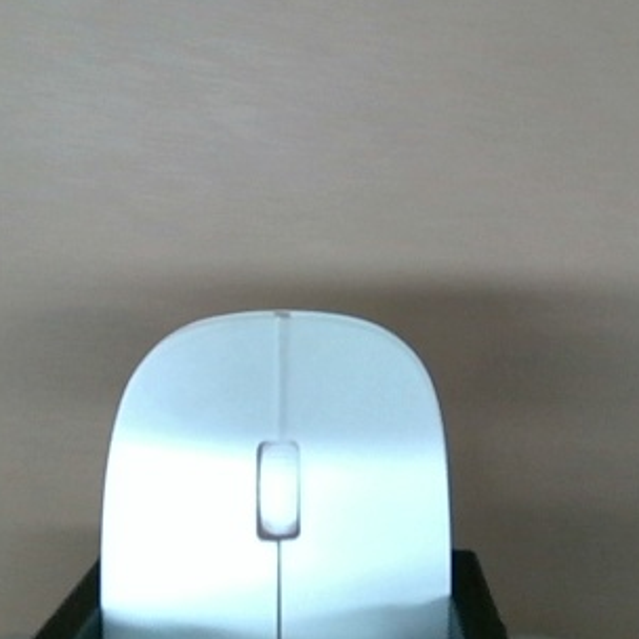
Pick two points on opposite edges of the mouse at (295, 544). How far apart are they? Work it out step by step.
Actual size ≈ 5.7 cm
Endpoints: (101, 544), (450, 544)
Size in pixels = 450 - 101 = 349 px
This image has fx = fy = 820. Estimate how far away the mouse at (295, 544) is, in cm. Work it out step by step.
Depth = focal length * actual size / size in pixels = 820 * 5.7 / 349 = 13.4 cm
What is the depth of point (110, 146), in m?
0.19
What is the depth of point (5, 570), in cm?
20.0
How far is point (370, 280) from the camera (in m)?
0.20
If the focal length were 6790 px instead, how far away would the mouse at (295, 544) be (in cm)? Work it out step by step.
Depth = focal length * actual size / size in pixels = 6790 * 5.7 / 349 = 110.9 cm
